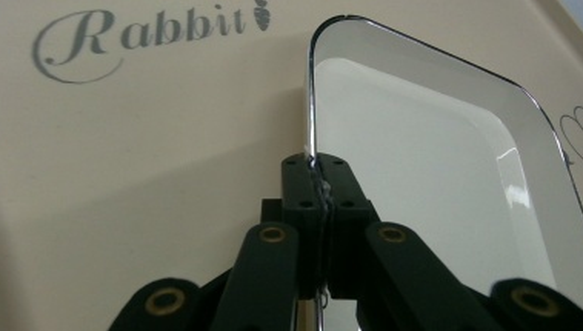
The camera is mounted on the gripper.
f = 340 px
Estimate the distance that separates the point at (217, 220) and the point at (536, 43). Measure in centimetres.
26.9
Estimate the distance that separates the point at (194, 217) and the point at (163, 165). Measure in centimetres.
2.2
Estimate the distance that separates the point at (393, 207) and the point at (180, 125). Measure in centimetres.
9.5
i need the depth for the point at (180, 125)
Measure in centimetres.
12.8
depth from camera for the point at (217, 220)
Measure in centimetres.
12.1
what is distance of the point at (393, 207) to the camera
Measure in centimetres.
14.7
